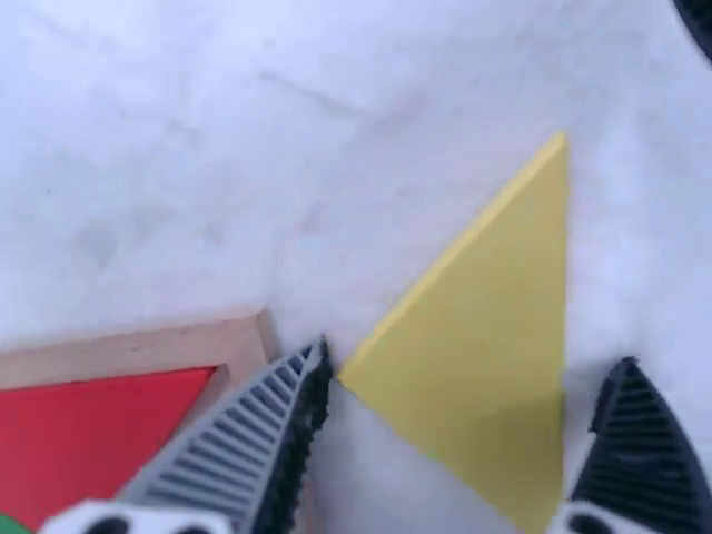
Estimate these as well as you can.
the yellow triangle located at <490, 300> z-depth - 0.11 m
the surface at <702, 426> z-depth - 0.11 m
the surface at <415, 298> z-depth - 0.11 m
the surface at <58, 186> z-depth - 0.11 m
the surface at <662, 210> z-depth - 0.10 m
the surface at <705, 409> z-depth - 0.11 m
